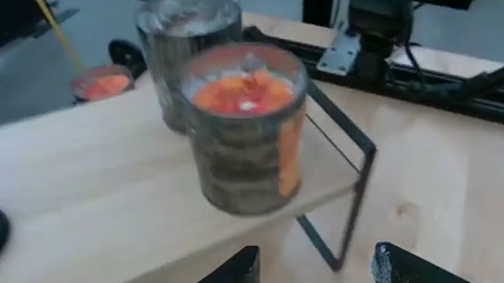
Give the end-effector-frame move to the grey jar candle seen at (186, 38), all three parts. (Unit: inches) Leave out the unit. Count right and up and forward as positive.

(-2.9, +2.8, +6.6)

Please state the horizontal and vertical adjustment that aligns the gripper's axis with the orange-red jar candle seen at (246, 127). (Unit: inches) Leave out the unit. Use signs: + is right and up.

(-1.2, +0.9)

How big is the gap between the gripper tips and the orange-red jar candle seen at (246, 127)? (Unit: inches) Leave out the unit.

4.2

